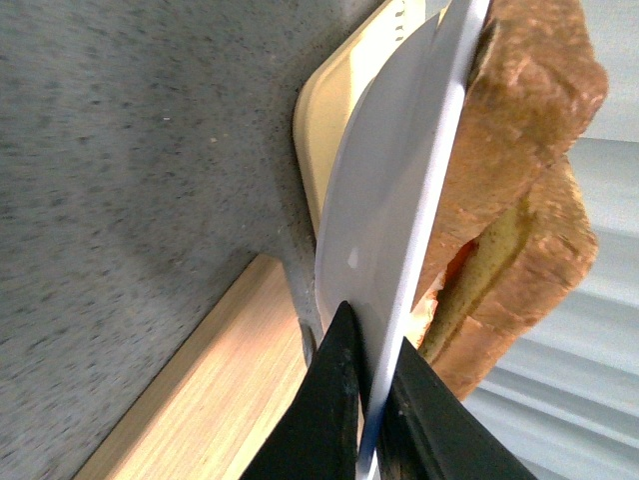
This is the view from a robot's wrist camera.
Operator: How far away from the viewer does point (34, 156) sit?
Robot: 4.4 in
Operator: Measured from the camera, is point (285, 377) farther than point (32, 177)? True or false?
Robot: true
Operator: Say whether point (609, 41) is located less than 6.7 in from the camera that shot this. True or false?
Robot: false
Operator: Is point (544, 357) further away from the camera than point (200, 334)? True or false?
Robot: true
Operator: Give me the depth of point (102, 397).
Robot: 6.0 in
